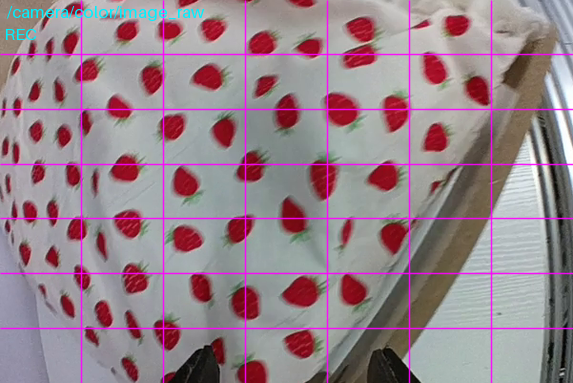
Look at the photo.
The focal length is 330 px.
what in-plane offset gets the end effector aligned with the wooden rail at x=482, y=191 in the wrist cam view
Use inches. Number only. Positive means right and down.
3.5, -1.2
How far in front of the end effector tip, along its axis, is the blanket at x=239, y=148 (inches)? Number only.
4.4
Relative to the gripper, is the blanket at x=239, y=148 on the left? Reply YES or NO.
YES
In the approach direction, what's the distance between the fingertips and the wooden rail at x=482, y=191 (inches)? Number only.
2.6
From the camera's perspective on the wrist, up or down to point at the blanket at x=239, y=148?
up
